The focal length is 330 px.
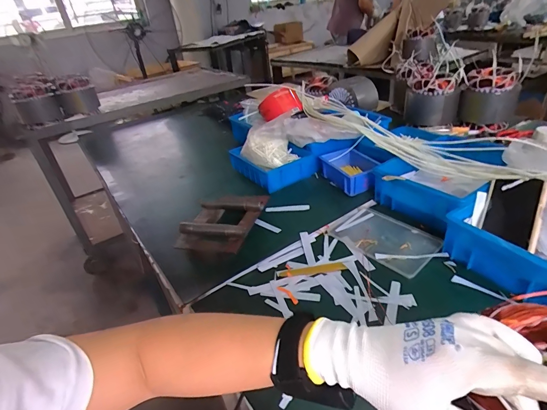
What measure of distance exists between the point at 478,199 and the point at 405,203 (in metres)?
0.14

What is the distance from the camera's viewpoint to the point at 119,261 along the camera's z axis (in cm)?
186.6

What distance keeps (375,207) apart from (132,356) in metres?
0.56

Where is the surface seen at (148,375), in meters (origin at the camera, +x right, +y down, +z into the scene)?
(-0.116, 0.158, 0.301)

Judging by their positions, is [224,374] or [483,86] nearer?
[224,374]

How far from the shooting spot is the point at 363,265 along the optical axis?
573 mm

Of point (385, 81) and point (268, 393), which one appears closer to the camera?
point (268, 393)

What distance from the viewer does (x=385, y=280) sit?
0.54 metres

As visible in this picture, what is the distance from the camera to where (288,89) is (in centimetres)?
101.8

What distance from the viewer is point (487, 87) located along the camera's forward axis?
37.03 inches

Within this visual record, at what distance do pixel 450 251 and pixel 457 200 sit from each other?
0.300 feet

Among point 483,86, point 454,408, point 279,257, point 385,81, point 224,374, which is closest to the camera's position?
point 454,408

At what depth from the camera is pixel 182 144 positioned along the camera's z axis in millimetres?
1155

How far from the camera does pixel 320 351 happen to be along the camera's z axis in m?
0.27

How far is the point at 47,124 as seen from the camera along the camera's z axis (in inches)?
55.71

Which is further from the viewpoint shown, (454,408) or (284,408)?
(284,408)

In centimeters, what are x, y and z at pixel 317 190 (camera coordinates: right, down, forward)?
(10.7, -3.6, 78.9)

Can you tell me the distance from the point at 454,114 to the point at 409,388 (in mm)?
1028

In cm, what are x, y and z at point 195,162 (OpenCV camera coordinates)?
(-25.7, -14.0, 107.0)

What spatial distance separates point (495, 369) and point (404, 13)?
168.7 cm

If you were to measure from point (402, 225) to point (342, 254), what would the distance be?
150 mm

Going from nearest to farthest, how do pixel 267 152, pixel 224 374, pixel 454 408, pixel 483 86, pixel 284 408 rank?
1. pixel 454 408
2. pixel 224 374
3. pixel 284 408
4. pixel 267 152
5. pixel 483 86

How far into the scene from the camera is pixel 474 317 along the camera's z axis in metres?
0.26
